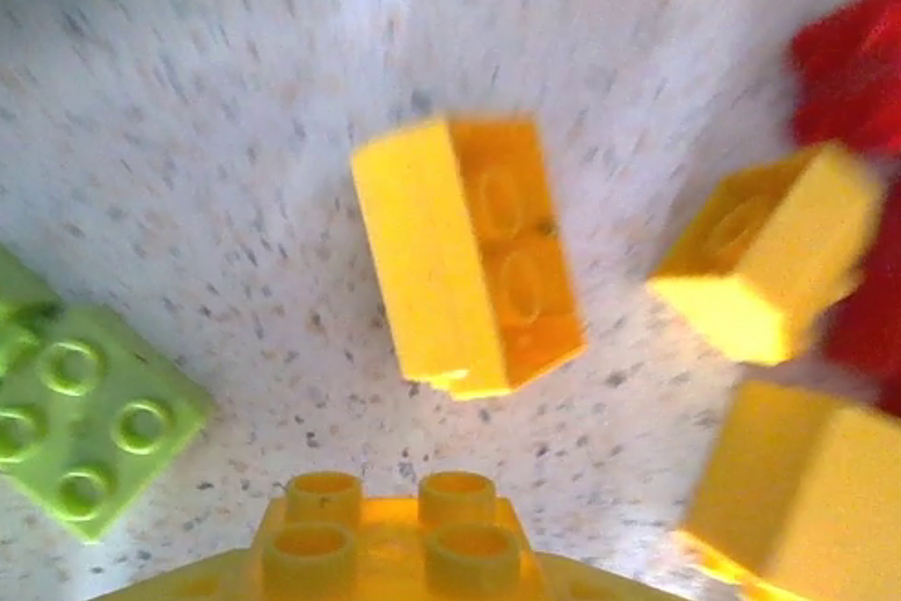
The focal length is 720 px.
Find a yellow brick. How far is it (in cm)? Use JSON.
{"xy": [771, 251], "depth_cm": 12.9}
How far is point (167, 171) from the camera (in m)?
0.15
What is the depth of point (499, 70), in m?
0.15
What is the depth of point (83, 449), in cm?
12.7
